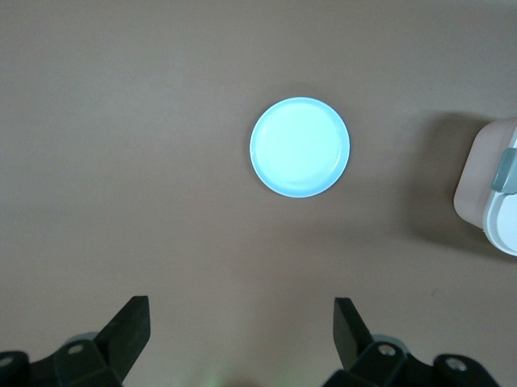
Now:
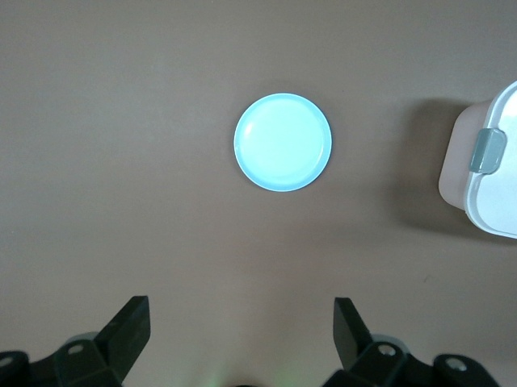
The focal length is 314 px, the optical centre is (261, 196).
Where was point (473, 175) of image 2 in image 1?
[495, 194]
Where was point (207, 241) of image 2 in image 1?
[215, 242]
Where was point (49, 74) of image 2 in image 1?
[63, 62]
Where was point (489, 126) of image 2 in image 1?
[515, 146]
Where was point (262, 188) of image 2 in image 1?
[275, 192]
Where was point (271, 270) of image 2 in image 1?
[279, 275]
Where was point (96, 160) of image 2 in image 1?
[107, 154]
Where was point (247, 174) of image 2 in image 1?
[261, 177]
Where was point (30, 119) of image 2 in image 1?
[41, 107]
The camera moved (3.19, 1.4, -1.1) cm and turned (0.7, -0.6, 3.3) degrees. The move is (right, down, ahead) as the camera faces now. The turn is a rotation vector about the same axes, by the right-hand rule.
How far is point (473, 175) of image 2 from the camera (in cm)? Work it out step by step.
Match in image 1: (495, 194)
Lens distortion: small
Without the rotation = (495, 194) rotated by (-0.7, 0.6, -3.3) degrees = (500, 184)
Parallax in x = 500 - 473 = 27 px
Pixels from centre = 500 - 261 = 239 px
Depth = (focal length * move right - pixels from centre * move ahead) / parallax = (314 * 3.19 - 239 * (-1.1)) / 27 = (1001.66 - (-262.9)) / 27 = 1264.56 / 27 = 46.8 cm
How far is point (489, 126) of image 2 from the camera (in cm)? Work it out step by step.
Match in image 1: (515, 146)
Lens distortion: small
Without the rotation = (515, 146) rotated by (-0.7, 0.6, -3.3) degrees = (517, 135)
Parallax in x = 517 - 489 = 28 px
Pixels from centre = 517 - 261 = 256 px
Depth = (focal length * move right - pixels from centre * move ahead) / parallax = (314 * 3.19 - 256 * (-1.1)) / 28 = (1001.66 - (-281.6)) / 28 = 1283.26 / 28 = 45.8 cm
